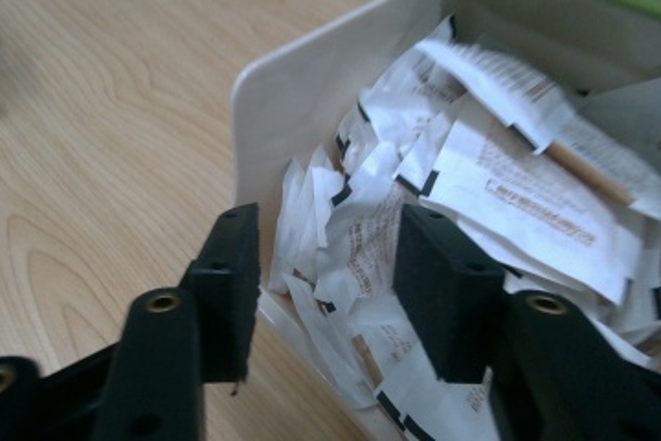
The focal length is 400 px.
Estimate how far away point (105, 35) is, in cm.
31.9
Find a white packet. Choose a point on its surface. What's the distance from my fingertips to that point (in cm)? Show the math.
Where the fingertips would meet: at (320, 250), depth ≈ 11.2 cm
White packet: at (505, 188), depth ≈ 12.1 cm
Ahead = object depth − fingertip depth = 12.1 − 11.2 = 0.9 cm
Right of the fingertips ≈ 5.7 cm
Down from the fingertips ≈ -1.8 cm
Straight-line distance = √(ahead² + right² + down²) = √(0.9² + 5.7² + (-1.8)²) = 6.0 cm
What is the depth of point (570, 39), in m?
0.149
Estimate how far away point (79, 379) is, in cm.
6.4
